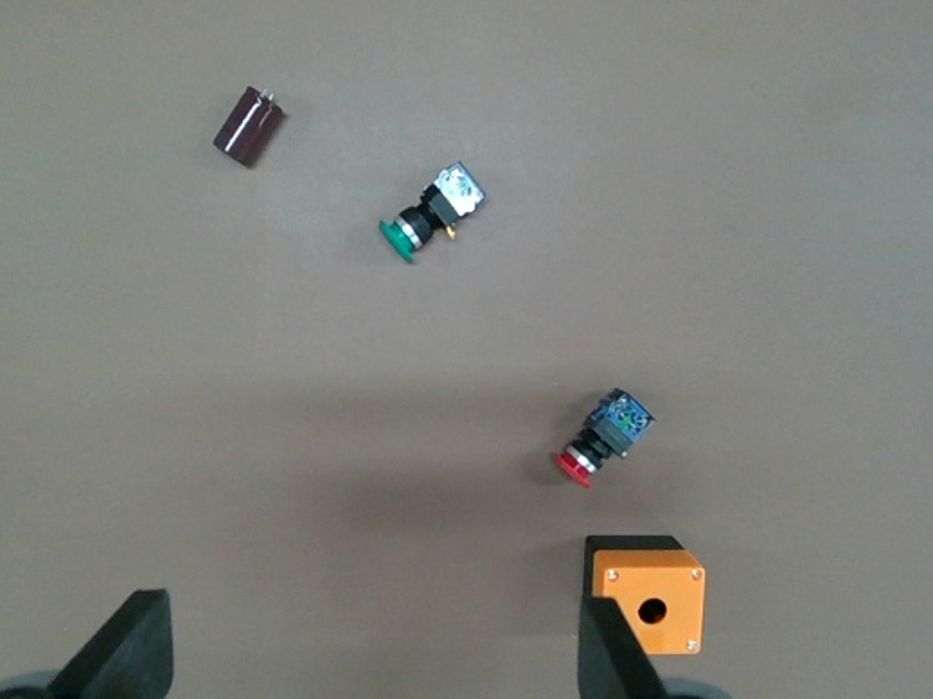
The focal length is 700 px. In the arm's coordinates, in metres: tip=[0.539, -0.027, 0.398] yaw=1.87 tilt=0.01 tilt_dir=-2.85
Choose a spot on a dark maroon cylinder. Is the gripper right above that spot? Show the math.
Dark maroon cylinder: at (256, 115)
Spot straight below the gripper: (408, 377)
Offset right in the picture ≈ -0.110 m
Offset up in the picture ≈ 0.200 m
Picture right, in the arm's axes = (cos(yaw), sin(yaw)) = (cos(1.87), sin(1.87)) = (-0.295, 0.956)
Picture up, in the arm's axes = (-sin(yaw), cos(yaw)) = (-0.956, -0.295)
Move = offset right × picture right + offset up × picture up = -0.110 × (-0.295, 0.956) + 0.200 × (-0.956, -0.295) = (-0.159, -0.164) m
Target = tip + move = (0.539, -0.027) + (-0.159, -0.164) = (0.380, -0.191) m
Length of the move = √((-0.159)² + (-0.164)²) = 0.228 m
Lined up (within 0.02 m)? 0.228 ≥ 0.02, so no
